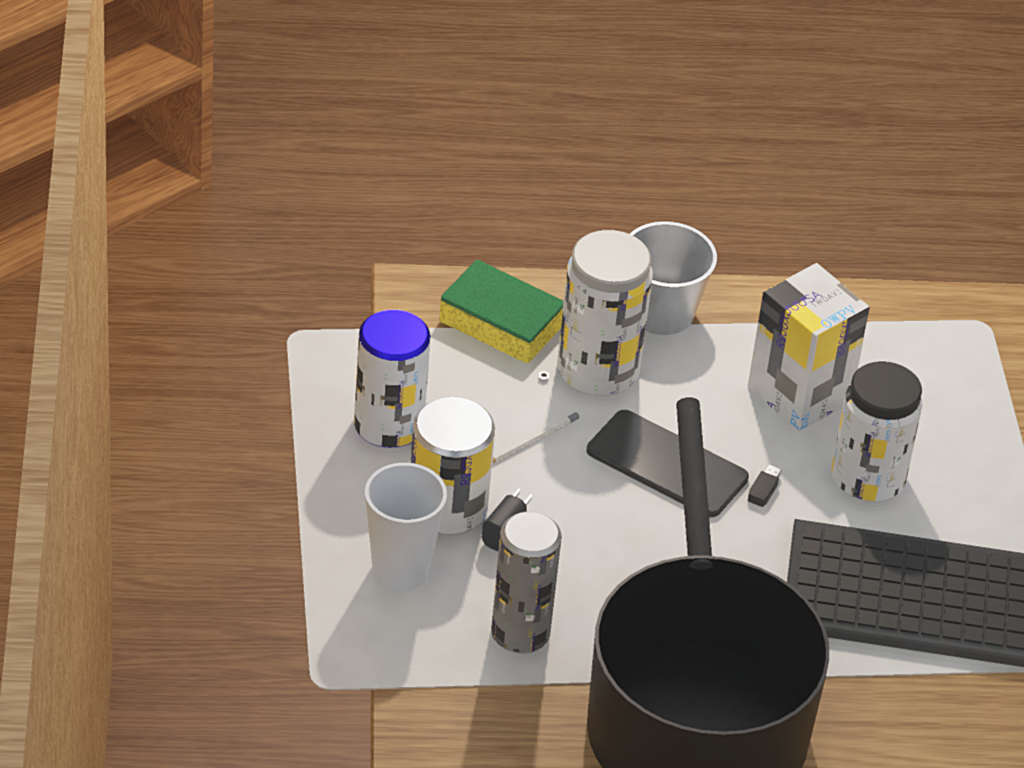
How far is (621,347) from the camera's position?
3319 mm

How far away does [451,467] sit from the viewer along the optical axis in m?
3.159

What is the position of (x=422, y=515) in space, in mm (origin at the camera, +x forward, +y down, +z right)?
(3171, 118, -80)

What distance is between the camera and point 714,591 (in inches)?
122.02

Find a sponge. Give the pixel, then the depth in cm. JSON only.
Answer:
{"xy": [501, 311], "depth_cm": 339.0}

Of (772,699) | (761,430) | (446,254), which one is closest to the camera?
(772,699)

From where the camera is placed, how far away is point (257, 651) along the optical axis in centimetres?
390.6

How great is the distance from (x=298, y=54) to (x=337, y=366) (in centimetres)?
133.6

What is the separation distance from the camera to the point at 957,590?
3198mm

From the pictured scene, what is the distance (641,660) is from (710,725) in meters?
0.092

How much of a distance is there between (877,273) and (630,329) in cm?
116.1

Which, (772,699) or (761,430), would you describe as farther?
(761,430)

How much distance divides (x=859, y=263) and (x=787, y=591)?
1418 millimetres

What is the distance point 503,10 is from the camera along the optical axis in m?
4.730

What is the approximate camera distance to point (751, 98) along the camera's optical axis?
463.6 cm

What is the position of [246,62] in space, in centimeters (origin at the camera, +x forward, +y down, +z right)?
(461.7, -41.8, -34.6)

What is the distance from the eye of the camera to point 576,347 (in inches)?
131.02

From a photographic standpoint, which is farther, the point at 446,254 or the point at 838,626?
the point at 446,254
